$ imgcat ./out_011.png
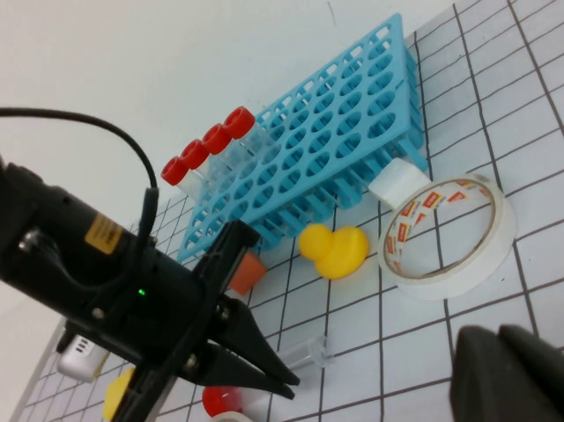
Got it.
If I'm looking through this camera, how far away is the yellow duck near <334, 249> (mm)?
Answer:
408 mm
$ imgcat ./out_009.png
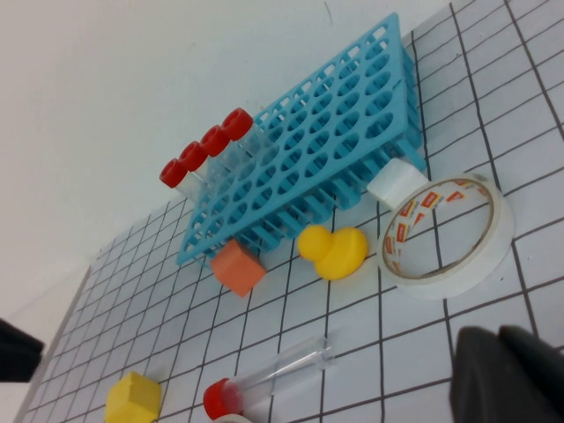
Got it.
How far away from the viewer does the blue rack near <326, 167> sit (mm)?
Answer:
437 mm
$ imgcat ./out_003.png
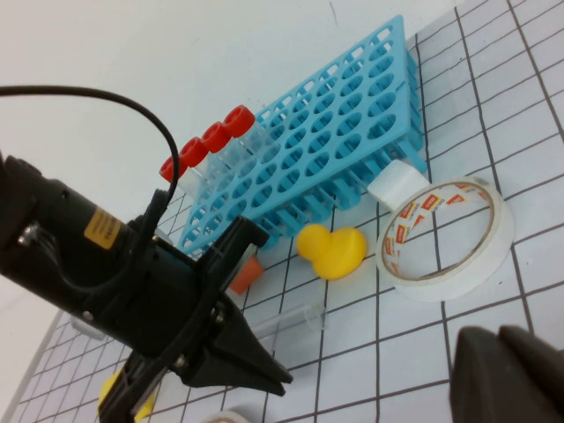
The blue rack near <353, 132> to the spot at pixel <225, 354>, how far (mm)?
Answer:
219 mm
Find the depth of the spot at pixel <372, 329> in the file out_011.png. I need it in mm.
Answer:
362 mm
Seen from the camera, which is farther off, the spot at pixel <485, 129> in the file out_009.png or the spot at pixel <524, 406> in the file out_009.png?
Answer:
The spot at pixel <485, 129> in the file out_009.png
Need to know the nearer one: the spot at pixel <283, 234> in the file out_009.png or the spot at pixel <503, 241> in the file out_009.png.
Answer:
The spot at pixel <503, 241> in the file out_009.png
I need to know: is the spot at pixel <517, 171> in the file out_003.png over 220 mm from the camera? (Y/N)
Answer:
Y
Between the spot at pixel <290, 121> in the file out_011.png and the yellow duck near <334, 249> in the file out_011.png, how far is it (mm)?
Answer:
184 mm
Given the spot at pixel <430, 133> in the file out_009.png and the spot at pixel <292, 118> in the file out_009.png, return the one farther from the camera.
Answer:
The spot at pixel <292, 118> in the file out_009.png
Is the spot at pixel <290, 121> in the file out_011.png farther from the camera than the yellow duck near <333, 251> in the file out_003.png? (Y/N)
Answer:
Y
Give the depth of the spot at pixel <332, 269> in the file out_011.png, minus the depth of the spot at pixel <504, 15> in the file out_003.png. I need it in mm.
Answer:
-84 mm
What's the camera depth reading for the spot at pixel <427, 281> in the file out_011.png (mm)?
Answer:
338 mm
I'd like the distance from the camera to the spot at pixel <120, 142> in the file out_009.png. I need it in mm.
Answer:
753 mm
